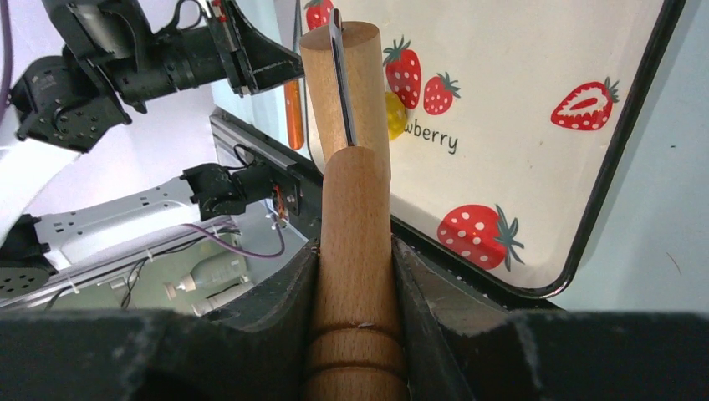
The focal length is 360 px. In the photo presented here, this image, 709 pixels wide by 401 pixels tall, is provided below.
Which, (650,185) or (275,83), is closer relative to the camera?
(650,185)

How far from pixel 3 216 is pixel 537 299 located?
537 millimetres

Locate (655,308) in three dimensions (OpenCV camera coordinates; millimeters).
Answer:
(199, 71, 238)

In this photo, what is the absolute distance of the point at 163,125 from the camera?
2.629ft

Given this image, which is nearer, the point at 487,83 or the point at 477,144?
the point at 487,83

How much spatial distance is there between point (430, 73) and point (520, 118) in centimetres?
9.3

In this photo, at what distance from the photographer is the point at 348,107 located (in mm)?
165

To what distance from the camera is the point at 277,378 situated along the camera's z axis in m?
0.073

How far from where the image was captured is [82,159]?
72.6cm

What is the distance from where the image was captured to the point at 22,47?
0.609 metres

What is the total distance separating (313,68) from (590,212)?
0.211 meters

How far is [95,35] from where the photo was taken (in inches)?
12.15

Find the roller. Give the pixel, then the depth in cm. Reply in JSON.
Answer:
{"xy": [368, 83], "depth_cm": 17.7}

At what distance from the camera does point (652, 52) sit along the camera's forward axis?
196 mm

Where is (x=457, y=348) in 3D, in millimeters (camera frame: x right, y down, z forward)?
(16, 23, 56)

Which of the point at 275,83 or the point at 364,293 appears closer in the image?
the point at 364,293

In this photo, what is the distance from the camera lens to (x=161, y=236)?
88.7 centimetres

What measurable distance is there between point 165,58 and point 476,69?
0.302 metres
